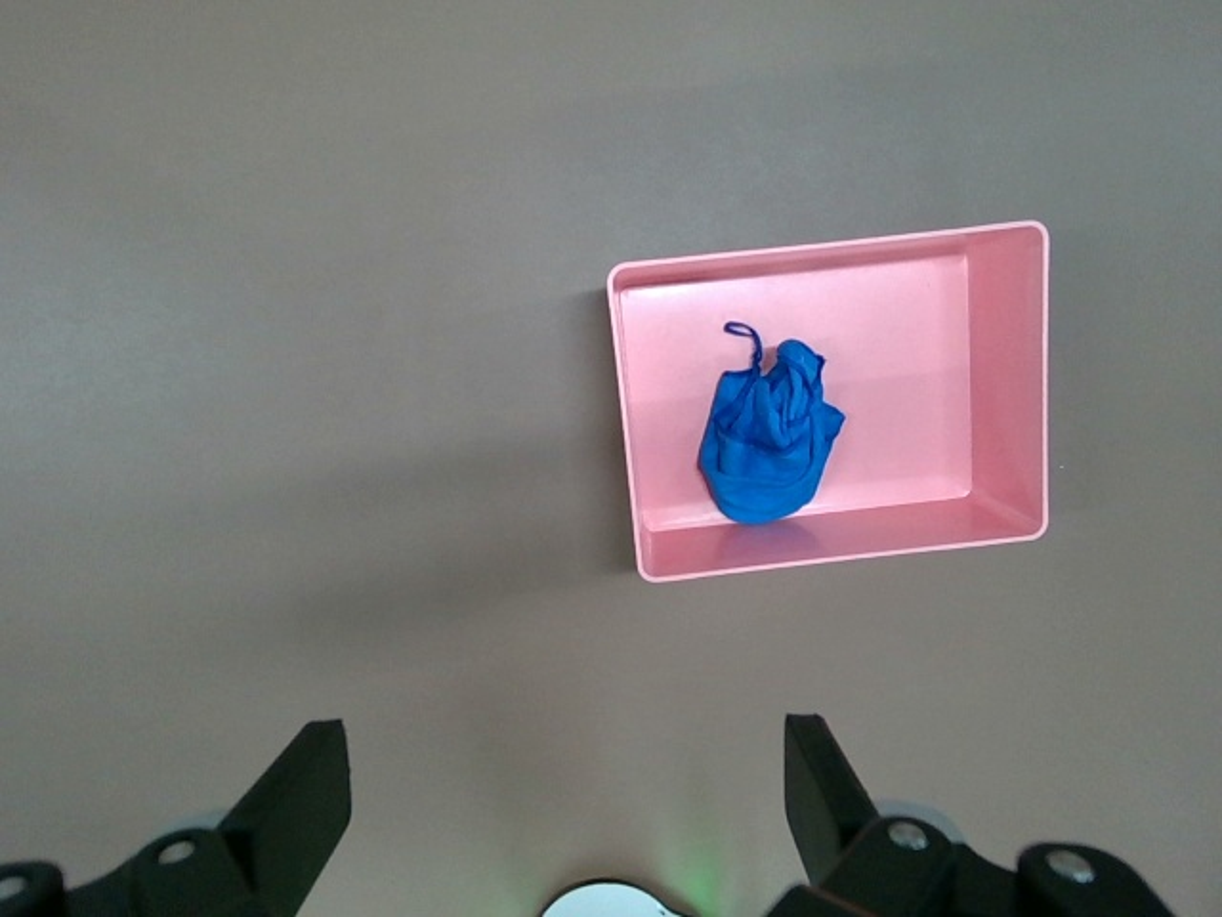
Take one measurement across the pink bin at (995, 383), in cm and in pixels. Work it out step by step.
Actual span ≈ 33.5 cm
Edges: (622, 424), (1044, 381)
Apparent span = √((1044 − 622)² + (424 − 381)²) = 424 px
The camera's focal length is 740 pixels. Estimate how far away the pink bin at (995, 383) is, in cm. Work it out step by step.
Distance = focal length × actual span / apparent span = 740 × 33.5 / 424 = 58.5 cm
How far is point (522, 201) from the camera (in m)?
0.608
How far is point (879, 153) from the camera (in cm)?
60.3
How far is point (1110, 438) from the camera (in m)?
0.651
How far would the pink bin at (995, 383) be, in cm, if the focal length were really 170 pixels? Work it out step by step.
Distance = focal length × actual span / apparent span = 170 × 33.5 / 424 = 13.4 cm
